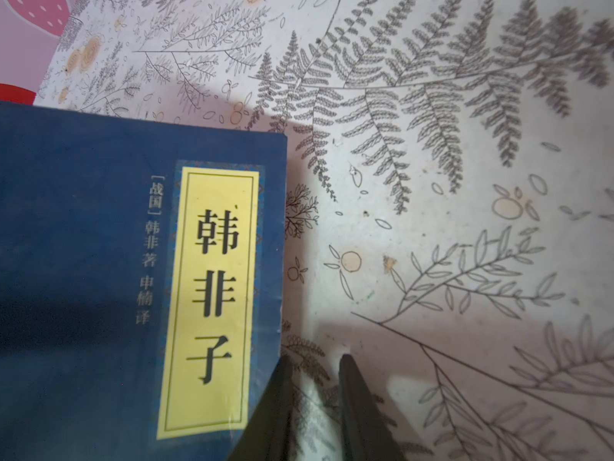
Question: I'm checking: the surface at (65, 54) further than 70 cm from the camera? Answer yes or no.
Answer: no

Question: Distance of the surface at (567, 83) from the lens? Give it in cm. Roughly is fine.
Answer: 8 cm

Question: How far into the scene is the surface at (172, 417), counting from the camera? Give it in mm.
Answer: 92 mm

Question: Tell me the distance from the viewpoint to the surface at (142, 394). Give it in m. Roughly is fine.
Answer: 0.09 m

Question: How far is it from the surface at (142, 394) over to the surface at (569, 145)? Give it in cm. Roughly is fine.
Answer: 16 cm

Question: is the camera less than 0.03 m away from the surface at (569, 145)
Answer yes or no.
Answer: no

